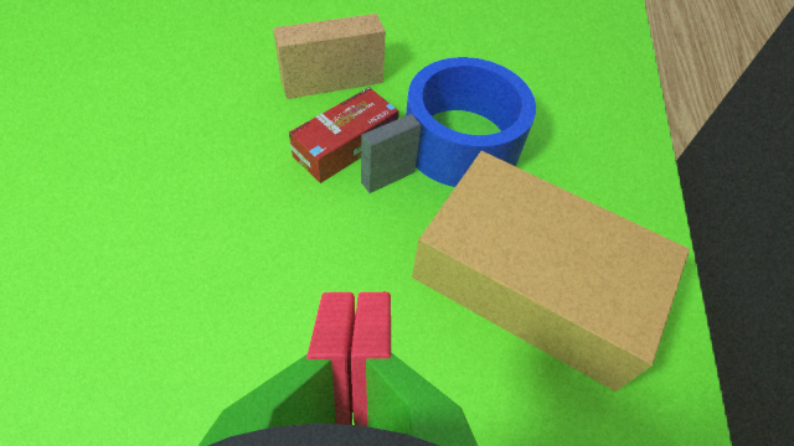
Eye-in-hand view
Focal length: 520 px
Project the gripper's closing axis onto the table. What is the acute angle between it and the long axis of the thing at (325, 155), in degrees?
42°

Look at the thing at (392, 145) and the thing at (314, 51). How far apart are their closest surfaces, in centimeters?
9.4 cm

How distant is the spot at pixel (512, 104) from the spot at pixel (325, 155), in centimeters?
15.5 cm

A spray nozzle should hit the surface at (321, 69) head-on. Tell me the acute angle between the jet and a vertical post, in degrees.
90°

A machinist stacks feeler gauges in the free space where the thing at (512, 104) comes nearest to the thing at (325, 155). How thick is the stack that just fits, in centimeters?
0.6 cm

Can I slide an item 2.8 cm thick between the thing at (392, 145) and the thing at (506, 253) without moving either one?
Yes

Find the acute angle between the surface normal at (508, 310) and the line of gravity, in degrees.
90°

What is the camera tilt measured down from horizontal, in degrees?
55°

